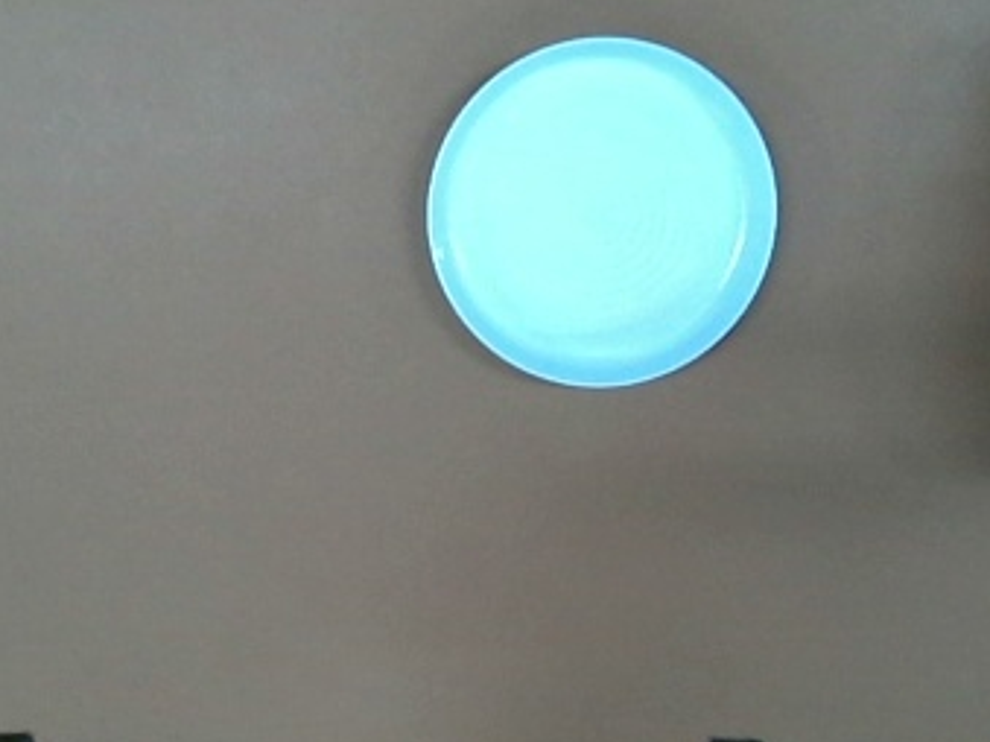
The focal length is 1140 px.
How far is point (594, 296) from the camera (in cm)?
61.9
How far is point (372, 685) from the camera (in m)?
0.670
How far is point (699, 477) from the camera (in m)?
0.641
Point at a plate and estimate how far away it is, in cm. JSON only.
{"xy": [603, 179], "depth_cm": 60.7}
